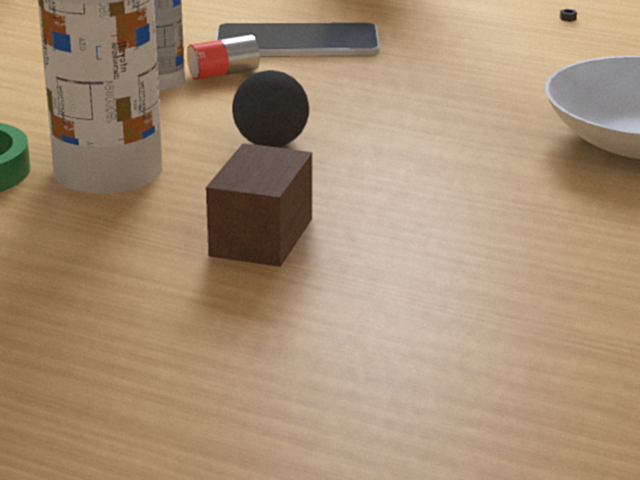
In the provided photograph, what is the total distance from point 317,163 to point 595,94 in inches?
10.49

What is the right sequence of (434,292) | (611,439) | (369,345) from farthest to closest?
1. (434,292)
2. (369,345)
3. (611,439)

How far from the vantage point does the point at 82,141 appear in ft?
3.722

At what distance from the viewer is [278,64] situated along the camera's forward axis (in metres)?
1.402

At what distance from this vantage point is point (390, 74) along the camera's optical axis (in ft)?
4.526

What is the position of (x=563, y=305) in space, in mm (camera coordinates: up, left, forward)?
(-45, -166, 1001)

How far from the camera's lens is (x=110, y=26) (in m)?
1.092

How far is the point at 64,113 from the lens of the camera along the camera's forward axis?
3.708ft

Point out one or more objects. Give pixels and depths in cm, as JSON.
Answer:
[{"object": "battery", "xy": [223, 57], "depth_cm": 135.6}, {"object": "block", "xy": [259, 204], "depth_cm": 103.0}]

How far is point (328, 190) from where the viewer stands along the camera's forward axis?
1.159 meters

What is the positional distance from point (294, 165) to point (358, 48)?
377 millimetres

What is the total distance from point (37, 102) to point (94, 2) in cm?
25.8

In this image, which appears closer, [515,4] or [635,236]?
[635,236]

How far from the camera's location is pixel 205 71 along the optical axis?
1.354 meters

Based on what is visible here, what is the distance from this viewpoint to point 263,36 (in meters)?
1.447

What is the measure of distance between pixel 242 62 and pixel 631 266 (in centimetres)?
47.0

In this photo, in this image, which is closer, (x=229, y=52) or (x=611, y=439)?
(x=611, y=439)

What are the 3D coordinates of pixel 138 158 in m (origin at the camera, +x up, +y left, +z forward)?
(0.064, 0.142, 1.152)
